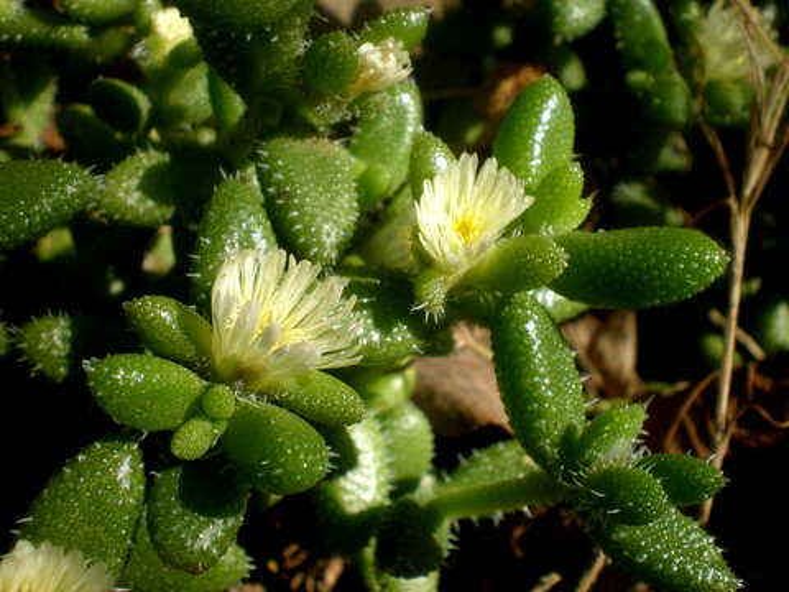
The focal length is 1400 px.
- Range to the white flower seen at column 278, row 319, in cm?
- 12.4 centimeters.
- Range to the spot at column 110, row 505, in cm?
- 12.4 centimeters.
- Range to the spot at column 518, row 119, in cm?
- 13.9 centimeters.
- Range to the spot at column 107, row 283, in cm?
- 15.3 centimeters.
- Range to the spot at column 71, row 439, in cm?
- 14.2 centimeters.
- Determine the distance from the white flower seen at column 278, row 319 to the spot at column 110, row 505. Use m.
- 0.022 meters.
